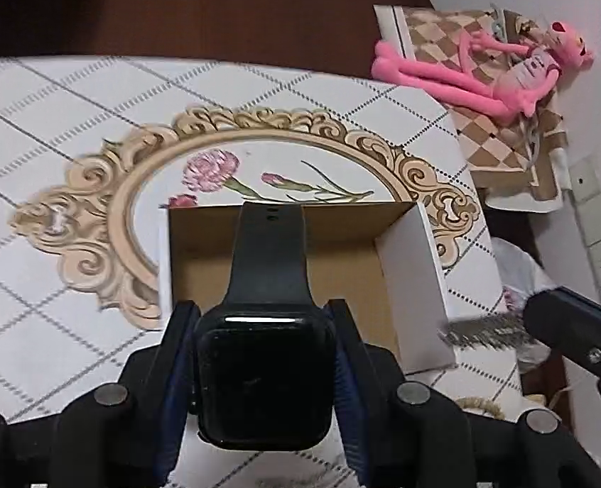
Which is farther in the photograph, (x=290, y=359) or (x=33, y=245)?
(x=33, y=245)

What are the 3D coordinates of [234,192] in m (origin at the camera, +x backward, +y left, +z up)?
(-0.348, 0.053, 0.041)

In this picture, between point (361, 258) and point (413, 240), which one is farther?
point (361, 258)

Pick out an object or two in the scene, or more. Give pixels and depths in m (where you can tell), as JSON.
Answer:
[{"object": "open white cardboard box", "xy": [419, 284], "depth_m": 0.305}, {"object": "chain", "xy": [483, 331]}, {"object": "black smartwatch", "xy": [264, 376], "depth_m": 0.101}]

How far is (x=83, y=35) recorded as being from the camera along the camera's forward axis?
0.886 m

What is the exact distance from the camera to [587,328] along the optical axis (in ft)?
0.419

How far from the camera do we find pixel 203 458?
10.52 inches

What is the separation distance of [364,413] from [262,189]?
291 mm

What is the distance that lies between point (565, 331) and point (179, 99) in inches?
13.69

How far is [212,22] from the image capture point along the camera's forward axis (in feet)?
3.346

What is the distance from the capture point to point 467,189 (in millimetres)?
423

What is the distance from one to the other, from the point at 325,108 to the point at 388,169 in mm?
85

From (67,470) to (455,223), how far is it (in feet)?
1.304

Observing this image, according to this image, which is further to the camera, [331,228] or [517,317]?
[331,228]

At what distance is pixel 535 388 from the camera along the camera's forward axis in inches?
33.89

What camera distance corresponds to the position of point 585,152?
766mm

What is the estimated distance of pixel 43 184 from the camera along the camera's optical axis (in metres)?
0.300

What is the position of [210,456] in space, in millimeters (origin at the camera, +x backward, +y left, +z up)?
(-269, 58, -147)
